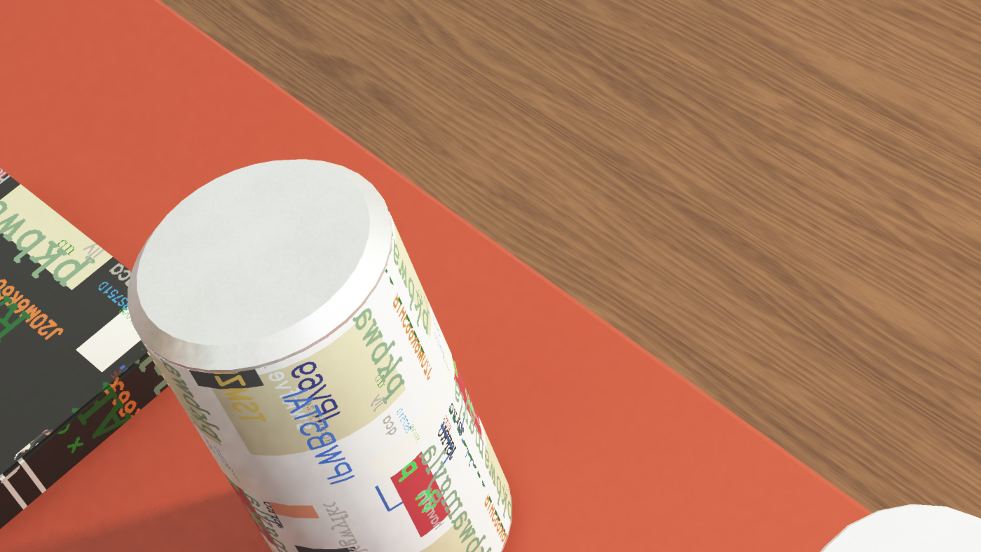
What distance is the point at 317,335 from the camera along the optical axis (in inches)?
16.81

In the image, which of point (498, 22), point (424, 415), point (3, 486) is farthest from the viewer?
point (498, 22)

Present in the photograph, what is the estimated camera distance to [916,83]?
1.462 metres

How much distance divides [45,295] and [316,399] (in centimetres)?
20.5

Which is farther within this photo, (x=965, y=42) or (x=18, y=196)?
(x=965, y=42)

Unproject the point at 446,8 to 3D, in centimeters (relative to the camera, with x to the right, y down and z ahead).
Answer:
(-3.9, -23.5, 167.2)

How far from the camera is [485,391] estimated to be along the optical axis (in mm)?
561

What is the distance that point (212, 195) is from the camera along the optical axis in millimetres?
463

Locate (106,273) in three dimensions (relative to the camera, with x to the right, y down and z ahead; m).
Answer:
(-0.124, -0.001, 0.613)

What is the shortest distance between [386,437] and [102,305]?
17.9 cm

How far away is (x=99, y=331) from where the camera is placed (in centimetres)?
59.6

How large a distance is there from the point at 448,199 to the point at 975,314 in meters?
0.431

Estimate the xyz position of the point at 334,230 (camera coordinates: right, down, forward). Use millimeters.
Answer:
(-36, -11, 443)

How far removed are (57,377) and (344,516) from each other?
155 millimetres

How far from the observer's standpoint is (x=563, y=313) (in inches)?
22.55

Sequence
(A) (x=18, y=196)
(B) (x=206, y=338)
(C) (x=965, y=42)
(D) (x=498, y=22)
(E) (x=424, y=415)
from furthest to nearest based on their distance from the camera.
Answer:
(D) (x=498, y=22), (C) (x=965, y=42), (A) (x=18, y=196), (E) (x=424, y=415), (B) (x=206, y=338)

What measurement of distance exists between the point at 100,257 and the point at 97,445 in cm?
6.7

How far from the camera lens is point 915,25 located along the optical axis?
150.4cm

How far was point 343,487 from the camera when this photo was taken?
46.2 centimetres

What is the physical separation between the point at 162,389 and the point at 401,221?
9.4 cm

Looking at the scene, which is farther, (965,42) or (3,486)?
(965,42)

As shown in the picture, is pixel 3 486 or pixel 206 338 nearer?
pixel 206 338

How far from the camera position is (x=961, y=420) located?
4.096ft
